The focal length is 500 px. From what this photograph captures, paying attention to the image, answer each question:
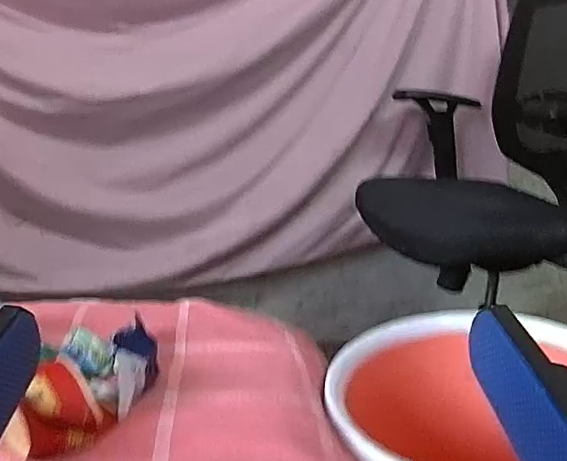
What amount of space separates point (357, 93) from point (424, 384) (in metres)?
0.834

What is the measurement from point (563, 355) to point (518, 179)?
94.0 cm

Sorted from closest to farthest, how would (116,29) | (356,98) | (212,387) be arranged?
(212,387) < (116,29) < (356,98)

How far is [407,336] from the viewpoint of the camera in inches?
19.16

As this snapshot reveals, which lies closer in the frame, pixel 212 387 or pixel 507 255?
pixel 212 387

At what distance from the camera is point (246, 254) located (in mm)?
1220

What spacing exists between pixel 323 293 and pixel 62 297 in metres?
0.689

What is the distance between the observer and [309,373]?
1.336 feet

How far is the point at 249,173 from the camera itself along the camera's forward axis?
1.180m

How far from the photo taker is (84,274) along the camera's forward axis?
3.778 ft

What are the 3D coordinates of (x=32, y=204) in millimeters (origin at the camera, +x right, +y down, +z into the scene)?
(-597, -52, 1086)

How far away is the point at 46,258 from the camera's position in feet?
3.699

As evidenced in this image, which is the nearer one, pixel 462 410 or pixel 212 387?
pixel 212 387

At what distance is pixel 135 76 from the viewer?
1.070m

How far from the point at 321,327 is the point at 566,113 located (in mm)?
945

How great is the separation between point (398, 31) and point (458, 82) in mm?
210

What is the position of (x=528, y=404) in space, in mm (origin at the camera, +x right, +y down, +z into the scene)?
(48, 35, 87)

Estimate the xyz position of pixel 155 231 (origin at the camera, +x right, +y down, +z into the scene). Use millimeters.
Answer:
(-303, 6, 1162)

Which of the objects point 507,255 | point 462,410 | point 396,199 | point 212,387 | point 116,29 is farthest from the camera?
point 116,29

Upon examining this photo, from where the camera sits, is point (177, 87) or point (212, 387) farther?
point (177, 87)

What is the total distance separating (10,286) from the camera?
1113 mm

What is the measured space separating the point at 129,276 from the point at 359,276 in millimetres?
614

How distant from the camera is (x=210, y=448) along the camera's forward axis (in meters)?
0.276
